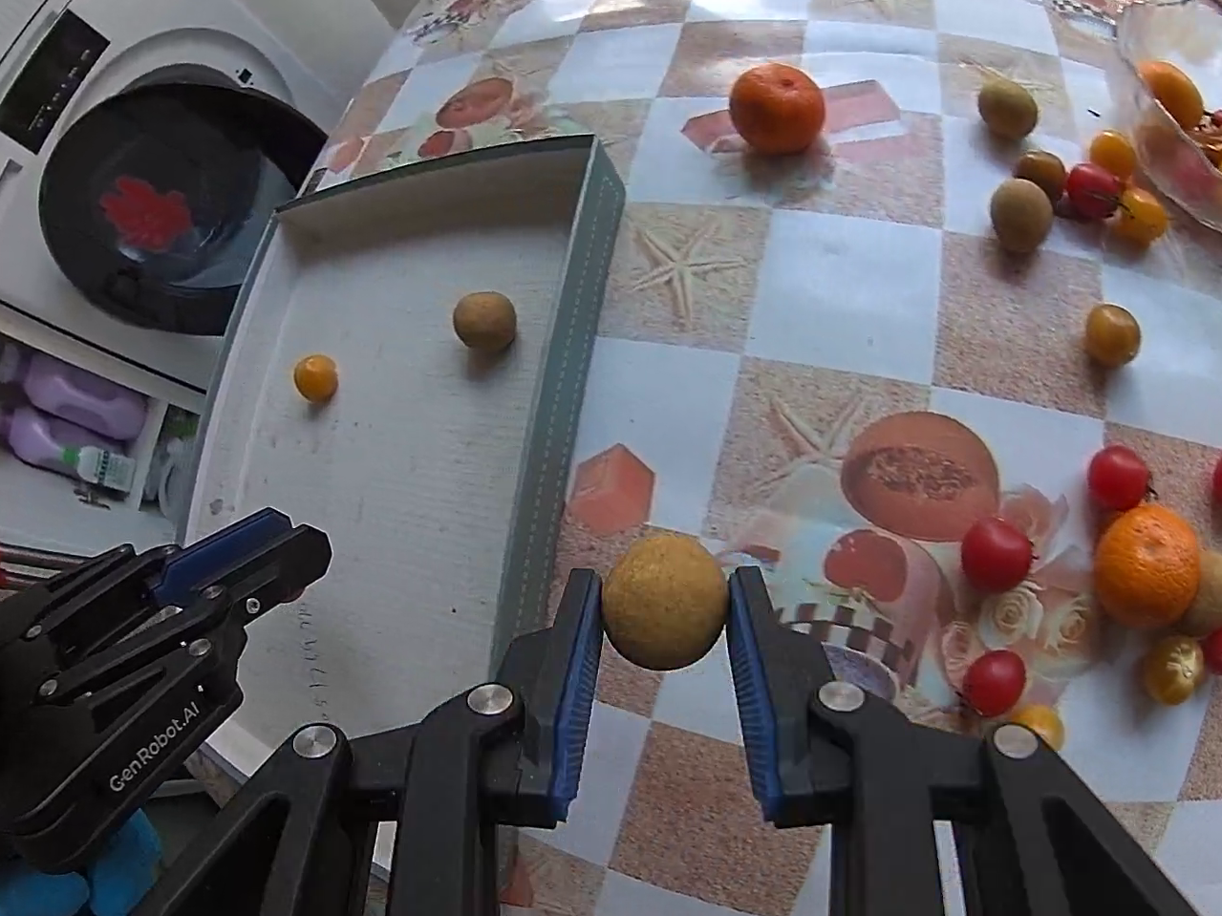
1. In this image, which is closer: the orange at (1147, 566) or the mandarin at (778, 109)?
orange
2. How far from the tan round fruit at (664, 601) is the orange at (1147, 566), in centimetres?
13.6
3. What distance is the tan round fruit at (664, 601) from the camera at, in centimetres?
10.7
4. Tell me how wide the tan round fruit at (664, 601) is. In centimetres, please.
2.4
